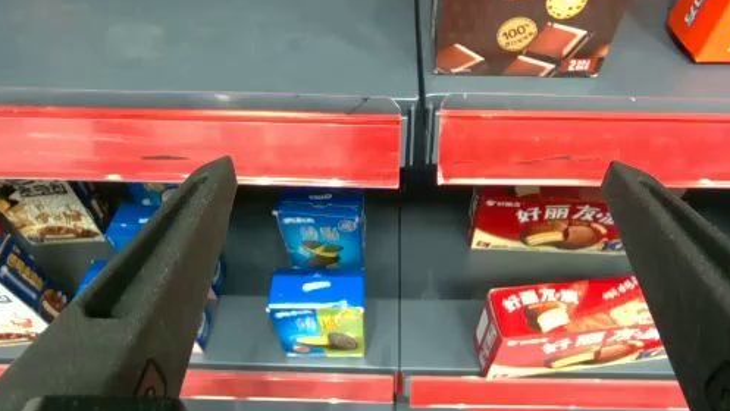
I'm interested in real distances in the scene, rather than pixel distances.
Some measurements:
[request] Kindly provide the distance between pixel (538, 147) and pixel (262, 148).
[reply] Around 15.2 centimeters, point to point.
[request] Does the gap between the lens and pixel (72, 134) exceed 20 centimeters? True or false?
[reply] True
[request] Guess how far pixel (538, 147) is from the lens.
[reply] Estimated at 25.5 centimeters.
